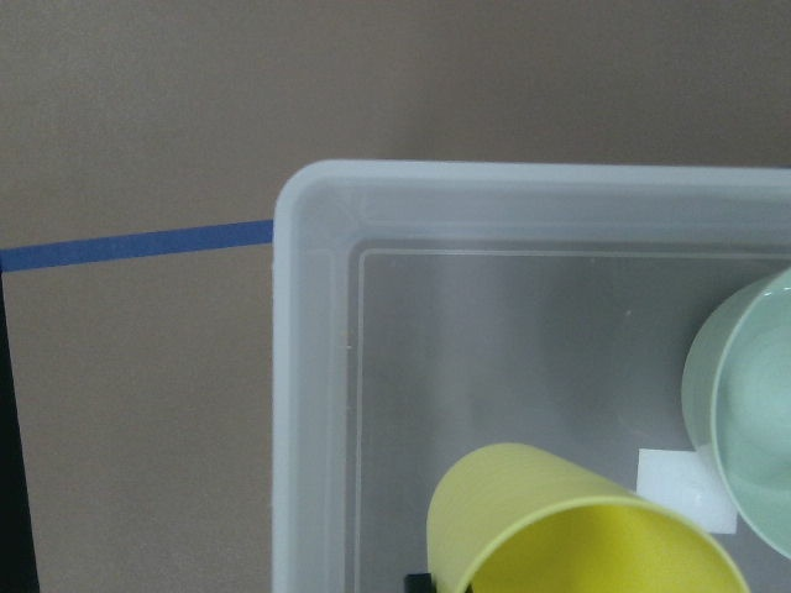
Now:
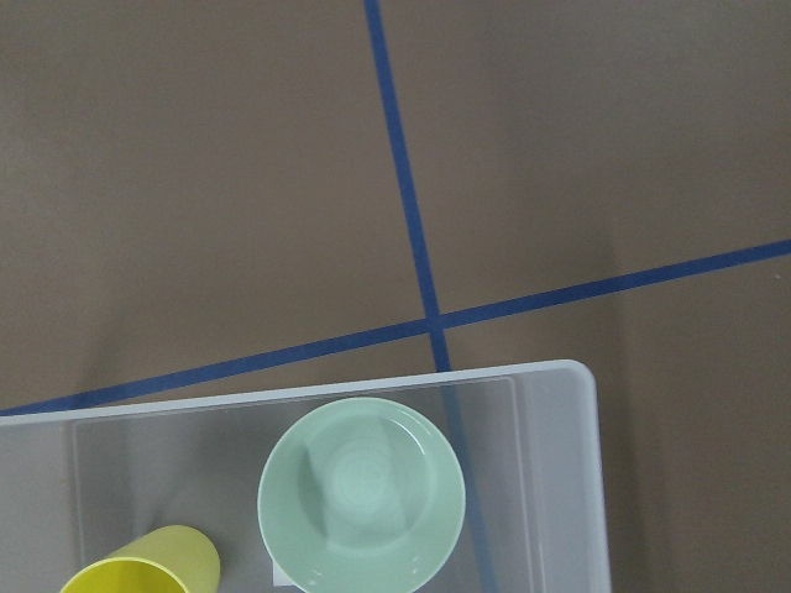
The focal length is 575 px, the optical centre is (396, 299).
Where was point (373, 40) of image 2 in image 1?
out of view
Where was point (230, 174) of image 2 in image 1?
out of view
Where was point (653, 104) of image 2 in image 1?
out of view
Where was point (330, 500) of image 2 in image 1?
[738, 411]
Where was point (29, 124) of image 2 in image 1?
out of view
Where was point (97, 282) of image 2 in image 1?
[419, 39]
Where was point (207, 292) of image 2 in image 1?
[585, 72]
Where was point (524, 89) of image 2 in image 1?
out of view
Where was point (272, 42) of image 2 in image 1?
out of view
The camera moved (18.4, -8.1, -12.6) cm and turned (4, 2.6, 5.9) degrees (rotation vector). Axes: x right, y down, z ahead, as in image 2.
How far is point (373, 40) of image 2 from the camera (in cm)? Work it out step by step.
Same point in image 1: out of view, so can't triangulate
Estimated depth: about 39.0 cm
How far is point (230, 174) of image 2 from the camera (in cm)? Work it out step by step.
Same point in image 1: out of view, so can't triangulate
Estimated depth: about 38.2 cm
